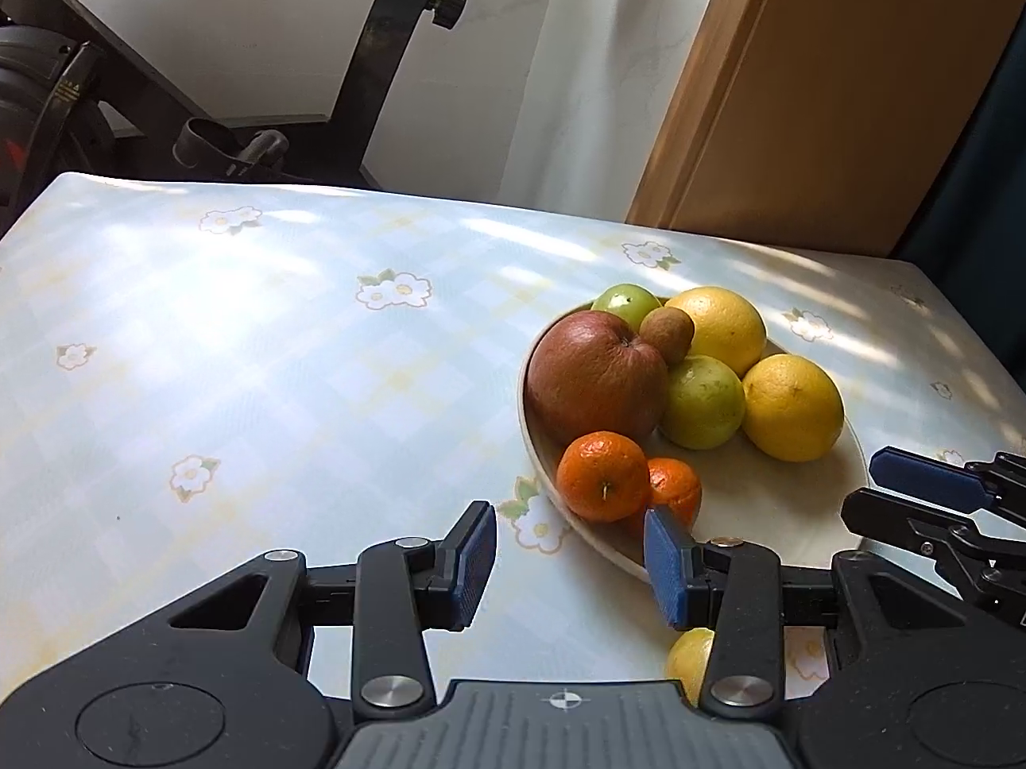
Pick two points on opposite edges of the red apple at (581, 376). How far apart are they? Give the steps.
Real span: about 6.3 cm
Endpoints: (525, 382), (667, 369)
Span in the image = sqrt((667 - 525)^2 + (382 - 369)^2) = 143 px
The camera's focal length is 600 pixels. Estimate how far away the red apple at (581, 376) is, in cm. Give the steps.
Depth = focal length * real span / span in the image = 600 * 6.3 / 143 = 26.4 cm
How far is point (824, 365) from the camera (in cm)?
40.2
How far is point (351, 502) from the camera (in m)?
0.235
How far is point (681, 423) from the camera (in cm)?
28.4
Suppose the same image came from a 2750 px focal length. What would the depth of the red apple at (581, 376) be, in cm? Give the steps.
Depth = focal length * real span / span in the image = 2750 * 6.3 / 143 = 121.2 cm
